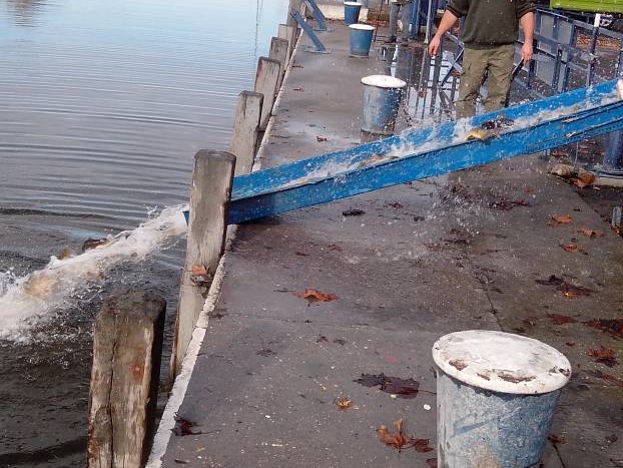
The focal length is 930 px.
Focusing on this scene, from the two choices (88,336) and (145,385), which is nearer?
(145,385)

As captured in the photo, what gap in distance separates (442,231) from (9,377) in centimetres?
374

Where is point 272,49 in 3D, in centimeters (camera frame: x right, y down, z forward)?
(-54, -258, 1296)

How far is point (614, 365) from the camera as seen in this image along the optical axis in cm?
574

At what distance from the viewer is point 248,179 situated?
7557mm

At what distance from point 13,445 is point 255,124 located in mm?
3666

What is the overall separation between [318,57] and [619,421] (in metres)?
15.5

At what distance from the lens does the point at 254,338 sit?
5.63 meters

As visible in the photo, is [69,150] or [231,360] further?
[69,150]

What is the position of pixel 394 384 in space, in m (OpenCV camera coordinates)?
(0.46, 0.83, 5.20)

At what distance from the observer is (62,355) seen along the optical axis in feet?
23.9

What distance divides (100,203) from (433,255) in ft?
17.3

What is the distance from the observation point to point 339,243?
7584 millimetres

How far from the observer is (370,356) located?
219 inches

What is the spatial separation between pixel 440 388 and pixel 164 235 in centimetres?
647

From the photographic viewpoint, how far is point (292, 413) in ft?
15.8

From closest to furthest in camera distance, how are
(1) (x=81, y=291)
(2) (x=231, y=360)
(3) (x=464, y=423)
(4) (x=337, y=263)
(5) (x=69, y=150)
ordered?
(3) (x=464, y=423) → (2) (x=231, y=360) → (4) (x=337, y=263) → (1) (x=81, y=291) → (5) (x=69, y=150)

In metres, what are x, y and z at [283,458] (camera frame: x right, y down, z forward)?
(-0.13, 1.05, 4.41)

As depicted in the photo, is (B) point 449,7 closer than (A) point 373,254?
No

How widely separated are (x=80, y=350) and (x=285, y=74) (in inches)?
401

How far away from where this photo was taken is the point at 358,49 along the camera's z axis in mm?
20184

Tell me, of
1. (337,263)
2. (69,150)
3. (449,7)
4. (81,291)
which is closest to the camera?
(337,263)

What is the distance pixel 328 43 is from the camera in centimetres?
2273
